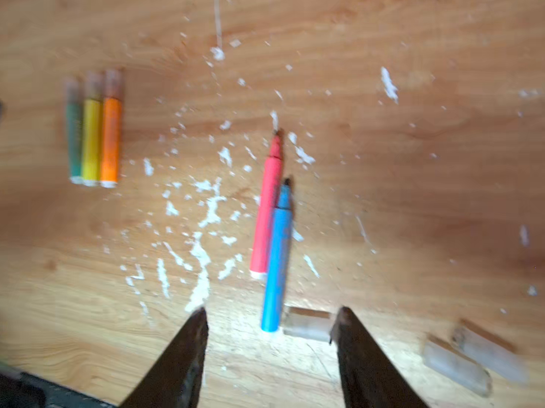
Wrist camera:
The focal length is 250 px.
In a horizontally flipped copy of this photo, which side of the pink-red pen at pixel (266,214) would the capped green pen at pixel (74,137) be on: right or left? Right
If the image were rotated 180 degrees in its own plane, which side of the capped green pen at pixel (74,137) would the pink-red pen at pixel (266,214) be on, left or right? Left
Would a depth camera at this viewpoint give the blue pen at pixel (277,256) a greater depth reading than the capped green pen at pixel (74,137)? No
Which of the blue pen at pixel (277,256) or the capped green pen at pixel (74,137) leaves more empty space between itself and the top of the image? The blue pen
